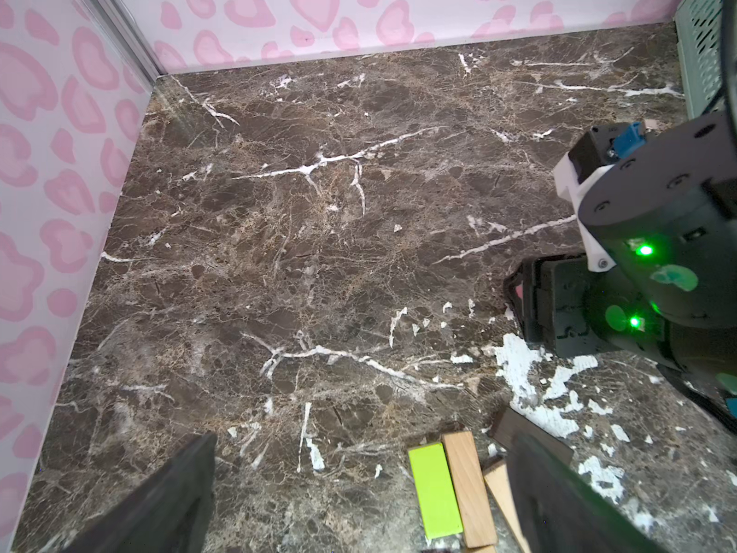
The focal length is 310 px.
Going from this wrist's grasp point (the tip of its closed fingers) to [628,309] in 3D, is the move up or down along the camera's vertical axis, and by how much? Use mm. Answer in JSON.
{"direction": "up", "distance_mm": 32}

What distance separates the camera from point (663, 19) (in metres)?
0.461

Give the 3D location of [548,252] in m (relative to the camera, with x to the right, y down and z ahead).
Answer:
(0.195, -0.024, 0.340)

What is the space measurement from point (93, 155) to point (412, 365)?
50.7cm

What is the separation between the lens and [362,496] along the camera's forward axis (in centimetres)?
27.1

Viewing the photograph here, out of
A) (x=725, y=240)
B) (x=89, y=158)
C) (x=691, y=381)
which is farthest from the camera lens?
(x=89, y=158)

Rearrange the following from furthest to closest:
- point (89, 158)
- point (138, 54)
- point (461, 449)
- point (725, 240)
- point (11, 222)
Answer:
point (138, 54) → point (89, 158) → point (11, 222) → point (461, 449) → point (725, 240)

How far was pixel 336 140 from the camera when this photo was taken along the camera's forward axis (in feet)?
1.367

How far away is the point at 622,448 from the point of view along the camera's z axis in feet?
0.888

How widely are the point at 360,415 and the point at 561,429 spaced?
180mm

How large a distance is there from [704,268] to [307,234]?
32.3 cm

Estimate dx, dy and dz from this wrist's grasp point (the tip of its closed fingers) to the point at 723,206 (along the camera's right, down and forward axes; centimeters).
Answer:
(11.9, -7.2, 0.9)

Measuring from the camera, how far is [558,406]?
285 mm

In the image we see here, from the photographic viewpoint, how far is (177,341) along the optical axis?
0.331 m

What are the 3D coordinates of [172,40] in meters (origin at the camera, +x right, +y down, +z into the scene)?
(-0.313, -0.353, 0.484)

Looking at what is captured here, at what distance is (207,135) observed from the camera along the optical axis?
0.437 meters

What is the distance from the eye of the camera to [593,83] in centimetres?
42.0

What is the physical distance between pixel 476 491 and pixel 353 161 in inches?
13.95

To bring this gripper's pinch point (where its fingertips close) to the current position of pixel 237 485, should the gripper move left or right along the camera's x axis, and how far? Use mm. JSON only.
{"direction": "left", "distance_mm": 117}

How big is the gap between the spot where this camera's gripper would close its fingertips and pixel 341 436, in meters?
0.214

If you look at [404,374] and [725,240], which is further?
[404,374]

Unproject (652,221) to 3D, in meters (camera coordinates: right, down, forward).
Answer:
(0.103, -0.019, 0.114)

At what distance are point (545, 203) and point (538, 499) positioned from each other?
1.129 feet

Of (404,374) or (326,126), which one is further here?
(326,126)

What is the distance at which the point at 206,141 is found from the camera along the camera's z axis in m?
0.434

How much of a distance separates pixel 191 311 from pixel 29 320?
18.5 cm

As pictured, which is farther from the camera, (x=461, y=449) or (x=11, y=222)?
(x=11, y=222)
